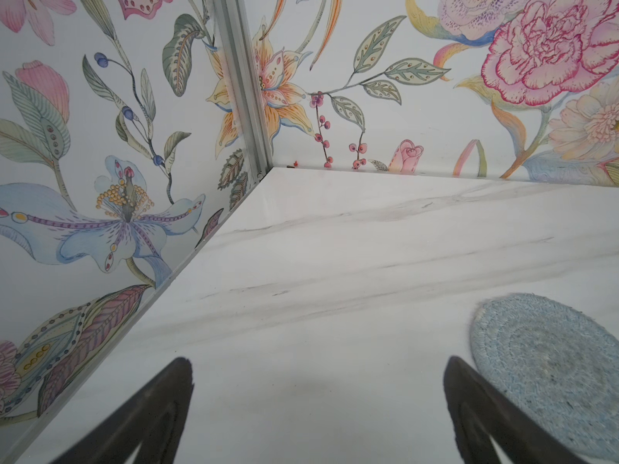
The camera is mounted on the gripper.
How far must I translate sideways so my jaws align with the grey-blue knit coaster near (565, 377) in mm?
Answer: 174 right
Give the depth of the grey-blue knit coaster near (565, 377) relative to the camera. I need it in mm. Leave out the unit.
Answer: 181
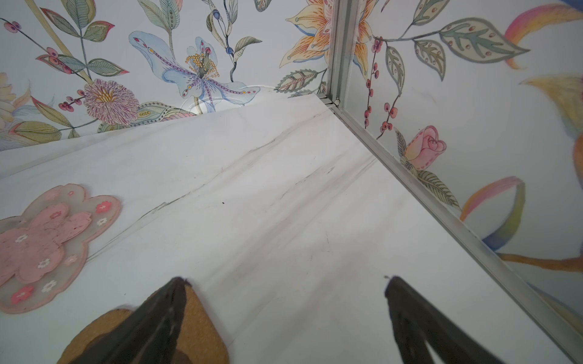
How far must I translate sideways so my jaws align with the pink flower coaster near (47, 246) in mm?
Answer: 244 left
Give the depth of the pink flower coaster near (47, 246) relative to the camera. I need it in mm. Leave out the unit.
Answer: 213
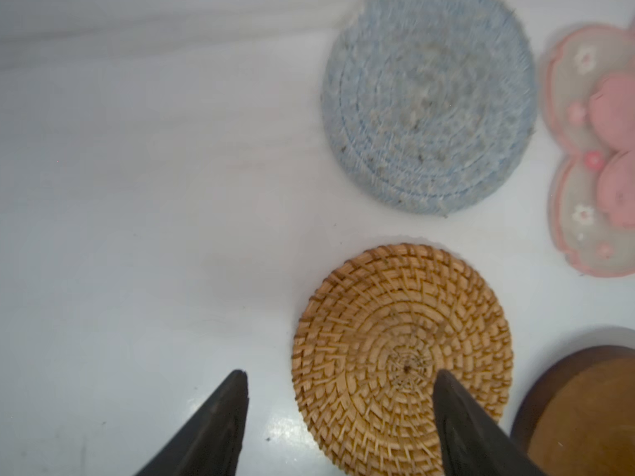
How far must I translate sideways so my jaws align with the round woven rattan coaster near (403, 327) in mm?
Answer: 31 right
Give the depth of the round woven rattan coaster near (403, 327) relative to the camera. I need it in mm. Leave out the unit.
Answer: 131
